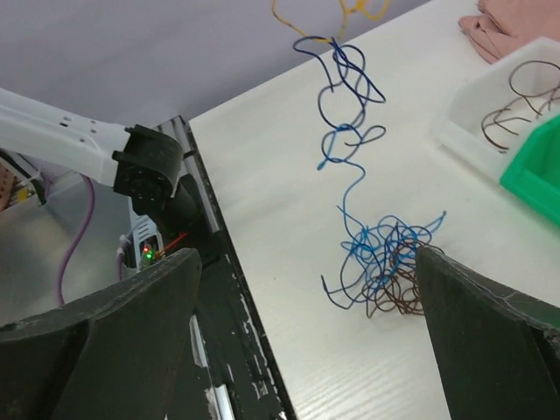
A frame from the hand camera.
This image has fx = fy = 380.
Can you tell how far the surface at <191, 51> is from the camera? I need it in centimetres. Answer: ~73 centimetres
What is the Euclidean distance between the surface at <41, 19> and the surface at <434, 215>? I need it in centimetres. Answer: ~67 centimetres
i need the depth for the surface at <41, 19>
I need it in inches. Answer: ~25 inches
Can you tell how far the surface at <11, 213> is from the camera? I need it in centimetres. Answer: ~76 centimetres
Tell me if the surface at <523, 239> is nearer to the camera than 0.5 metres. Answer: yes
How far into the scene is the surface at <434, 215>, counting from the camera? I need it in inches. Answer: ~17 inches
